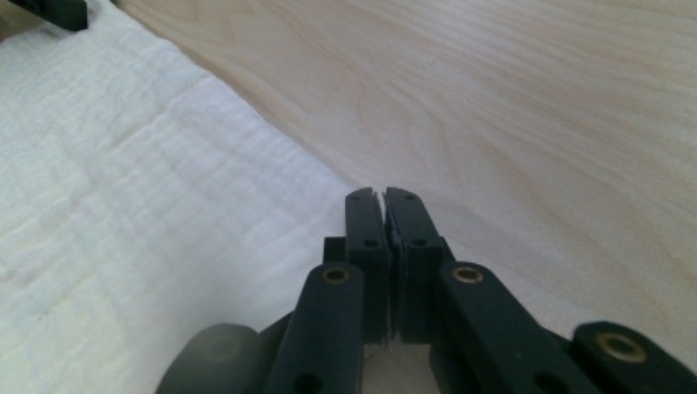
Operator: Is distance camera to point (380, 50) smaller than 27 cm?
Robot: Yep.
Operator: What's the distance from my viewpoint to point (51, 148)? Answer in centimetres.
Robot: 16.6 cm.
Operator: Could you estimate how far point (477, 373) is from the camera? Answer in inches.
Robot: 2.1 in.
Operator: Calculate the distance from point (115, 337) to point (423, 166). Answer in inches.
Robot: 4.6 in.
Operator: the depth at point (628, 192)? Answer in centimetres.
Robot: 10.4 cm.
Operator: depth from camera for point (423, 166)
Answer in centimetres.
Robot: 12.3 cm.
